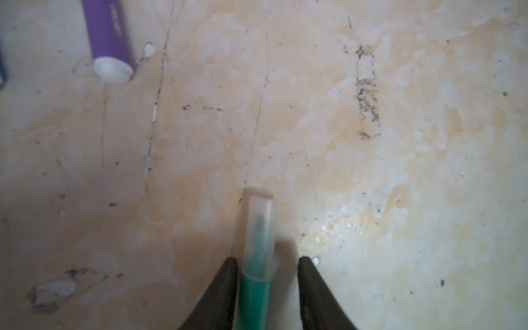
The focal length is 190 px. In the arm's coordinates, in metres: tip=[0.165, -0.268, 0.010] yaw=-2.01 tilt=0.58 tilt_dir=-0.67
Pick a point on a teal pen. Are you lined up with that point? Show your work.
Teal pen: at (259, 267)
Spot straight below the gripper: (266, 266)
Gap right in the image: about -0.003 m
Gap up in the image: about 0.000 m
Image right, in the arm's axes = (cos(yaw), sin(yaw)) = (cos(-2.01), sin(-2.01)) = (-0.425, -0.905)
Image up, in the arm's axes = (-sin(yaw), cos(yaw)) = (0.905, -0.425)
Move = gap right * image right + gap up * image up = -0.003 * (-0.425, -0.905) + 0.000 * (0.905, -0.425) = (0.001, 0.003) m
New position = tip + move = (0.165, -0.268) + (0.001, 0.003) = (0.166, -0.265) m
Length of the move = sqrt(0.001^2 + 0.003^2) = 0.003 m
Lined up (within 0.02 m)? 0.003 < 0.02, so yes
